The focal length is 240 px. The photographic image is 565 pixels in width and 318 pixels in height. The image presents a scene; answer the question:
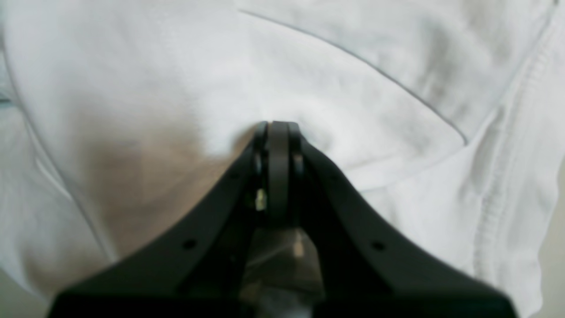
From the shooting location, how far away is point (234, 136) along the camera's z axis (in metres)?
0.118

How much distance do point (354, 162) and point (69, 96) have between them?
14.0 centimetres

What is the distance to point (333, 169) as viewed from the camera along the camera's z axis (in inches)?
3.42

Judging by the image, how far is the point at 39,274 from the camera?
0.367 ft

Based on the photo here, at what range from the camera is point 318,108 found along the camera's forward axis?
12.0 cm

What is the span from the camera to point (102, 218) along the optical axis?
11.3cm

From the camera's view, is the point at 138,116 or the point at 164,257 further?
the point at 138,116

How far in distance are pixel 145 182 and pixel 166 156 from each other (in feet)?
0.051

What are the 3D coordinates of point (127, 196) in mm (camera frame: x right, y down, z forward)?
(-73, 18, 114)

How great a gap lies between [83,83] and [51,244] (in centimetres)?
7.7

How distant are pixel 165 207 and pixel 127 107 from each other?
0.051 m

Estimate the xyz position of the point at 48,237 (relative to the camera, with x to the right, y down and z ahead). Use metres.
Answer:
(-0.111, 0.037, 0.113)

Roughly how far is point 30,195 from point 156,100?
0.074 meters

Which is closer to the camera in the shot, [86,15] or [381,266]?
[381,266]

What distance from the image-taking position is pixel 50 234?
0.113 meters

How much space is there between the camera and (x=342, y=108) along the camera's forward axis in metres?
0.122

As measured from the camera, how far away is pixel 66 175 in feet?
0.365

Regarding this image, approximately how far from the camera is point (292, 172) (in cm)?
9.2

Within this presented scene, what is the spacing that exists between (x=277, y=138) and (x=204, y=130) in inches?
1.58

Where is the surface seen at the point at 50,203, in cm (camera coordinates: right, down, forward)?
(-11.1, 2.1, 11.4)
